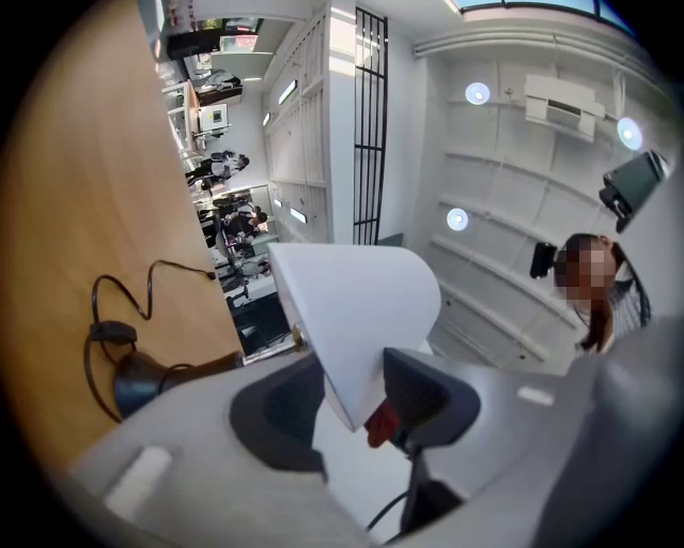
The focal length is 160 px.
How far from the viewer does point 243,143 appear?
378.9 centimetres

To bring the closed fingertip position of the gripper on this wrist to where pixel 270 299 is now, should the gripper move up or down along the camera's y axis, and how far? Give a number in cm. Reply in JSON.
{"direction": "down", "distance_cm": 21.0}

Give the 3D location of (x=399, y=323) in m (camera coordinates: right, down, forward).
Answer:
(0.040, 0.039, 0.116)

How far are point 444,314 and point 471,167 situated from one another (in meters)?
4.504

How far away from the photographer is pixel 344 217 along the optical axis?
285.0cm

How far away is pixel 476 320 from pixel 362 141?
545.8 cm

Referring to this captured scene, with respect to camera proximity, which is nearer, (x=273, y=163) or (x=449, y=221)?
(x=449, y=221)

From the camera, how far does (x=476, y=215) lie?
11.385 ft

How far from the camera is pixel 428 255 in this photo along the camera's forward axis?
4989 mm

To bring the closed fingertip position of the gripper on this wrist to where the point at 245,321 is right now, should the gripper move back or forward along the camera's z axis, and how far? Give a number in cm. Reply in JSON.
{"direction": "forward", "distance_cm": 130.4}

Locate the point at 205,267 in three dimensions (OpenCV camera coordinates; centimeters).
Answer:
(-48.2, -2.0, 44.5)

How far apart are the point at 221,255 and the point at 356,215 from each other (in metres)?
2.576

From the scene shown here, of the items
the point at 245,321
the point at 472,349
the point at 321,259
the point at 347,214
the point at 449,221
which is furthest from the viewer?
the point at 472,349

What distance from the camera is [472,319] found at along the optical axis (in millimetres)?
4060

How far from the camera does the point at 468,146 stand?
2.838 metres

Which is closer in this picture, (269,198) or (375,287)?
(375,287)

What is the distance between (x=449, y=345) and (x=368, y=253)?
6.437 m

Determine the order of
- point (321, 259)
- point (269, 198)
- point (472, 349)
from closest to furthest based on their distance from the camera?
point (321, 259), point (472, 349), point (269, 198)

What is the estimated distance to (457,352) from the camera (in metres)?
4.594

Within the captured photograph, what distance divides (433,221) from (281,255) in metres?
5.512

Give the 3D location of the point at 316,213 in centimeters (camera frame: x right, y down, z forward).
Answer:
(-65.1, -128.9, 332.6)

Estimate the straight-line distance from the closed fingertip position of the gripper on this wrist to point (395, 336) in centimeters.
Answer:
2.9

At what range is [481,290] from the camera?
3.798 m

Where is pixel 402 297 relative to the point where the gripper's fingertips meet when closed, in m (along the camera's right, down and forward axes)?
(0.036, -0.035, 0.012)

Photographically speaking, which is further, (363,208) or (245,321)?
(363,208)

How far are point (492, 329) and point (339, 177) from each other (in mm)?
5522

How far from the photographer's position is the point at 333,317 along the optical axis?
9.6 cm
